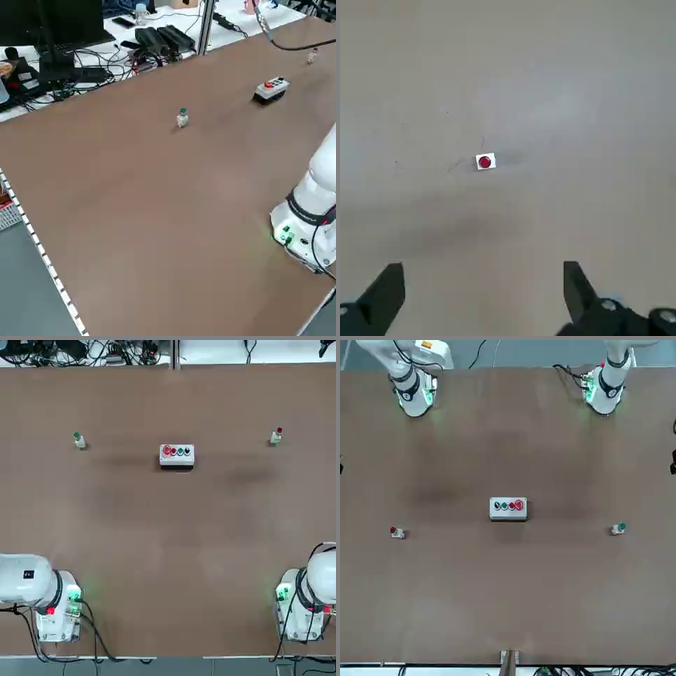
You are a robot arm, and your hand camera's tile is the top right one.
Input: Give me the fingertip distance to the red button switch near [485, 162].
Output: ~0.366 meters
